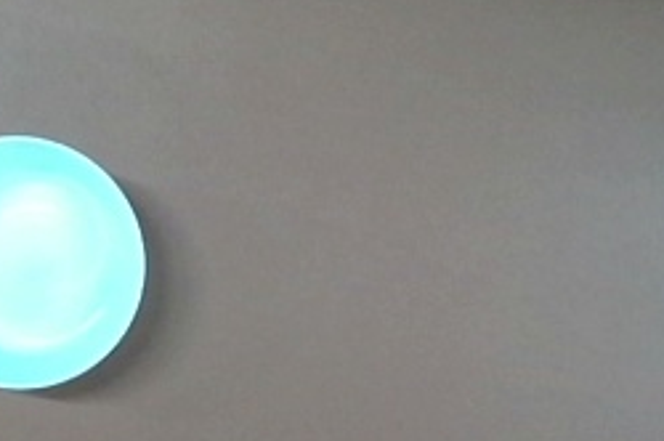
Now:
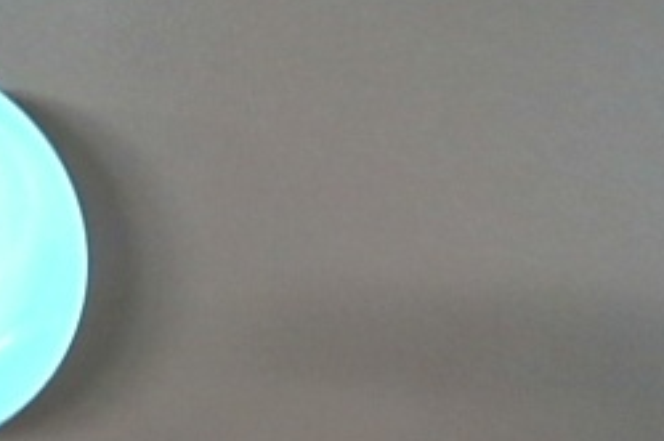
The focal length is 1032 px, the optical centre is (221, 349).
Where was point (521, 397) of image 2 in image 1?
[419, 381]
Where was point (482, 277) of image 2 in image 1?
[392, 300]
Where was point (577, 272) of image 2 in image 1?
[454, 299]
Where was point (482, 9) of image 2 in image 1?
[392, 131]
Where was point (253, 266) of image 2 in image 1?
[244, 288]
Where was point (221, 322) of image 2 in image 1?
[222, 324]
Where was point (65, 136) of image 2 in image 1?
[126, 200]
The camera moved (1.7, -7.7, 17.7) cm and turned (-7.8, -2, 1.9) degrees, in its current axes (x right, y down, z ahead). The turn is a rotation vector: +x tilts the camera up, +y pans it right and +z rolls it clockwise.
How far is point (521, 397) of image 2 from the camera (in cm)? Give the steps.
In image 1: (419, 381)
Lens distortion: small
Corrected for the turn = (419, 381) rotated by (7.8, 2, -1.9) degrees = (456, 233)
Disparity in y = 233 - 397 = -164 px
Pixels from centre = 233 - 349 = -116 px
Depth = (focal length * move down - pixels from centre * move ahead) / disparity = (1032 * (-7.7) - (-116) * 17.7) / (-164) = (-7946.4 - (-2053.2)) / (-164) = -5893.2 / (-164) = 35.9 cm
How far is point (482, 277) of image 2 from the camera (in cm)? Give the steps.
In image 1: (392, 300)
Lens distortion: small
Corrected for the turn = (392, 300) rotated by (7.8, 2, -1.9) degrees = (428, 150)
Disparity in y = 150 - 277 = -127 px
Pixels from centre = 150 - 349 = -199 px
Depth = (focal length * move down - pixels from centre * move ahead) / disparity = (1032 * (-7.7) - (-199) * 17.7) / (-127) = (-7946.4 - (-3522.3)) / (-127) = -4424.1 / (-127) = 34.8 cm
